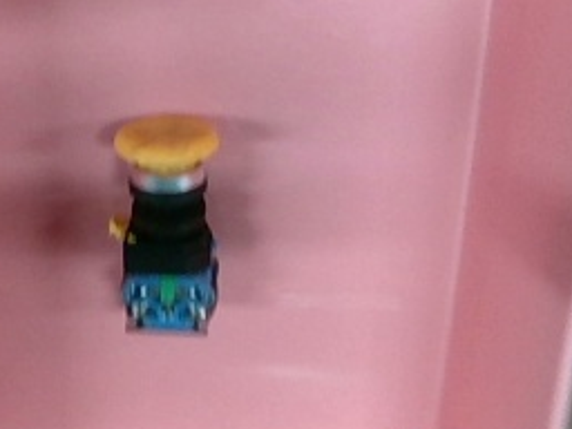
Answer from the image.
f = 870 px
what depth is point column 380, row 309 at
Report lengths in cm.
36.5 centimeters
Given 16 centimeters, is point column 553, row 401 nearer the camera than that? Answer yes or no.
No
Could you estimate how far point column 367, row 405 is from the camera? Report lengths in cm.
38.3 centimeters
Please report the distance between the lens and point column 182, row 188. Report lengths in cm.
31.4 centimeters
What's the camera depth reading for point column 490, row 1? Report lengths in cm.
31.5 centimeters
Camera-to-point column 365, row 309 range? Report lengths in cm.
36.5 centimeters
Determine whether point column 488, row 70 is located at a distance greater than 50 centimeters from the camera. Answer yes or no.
No
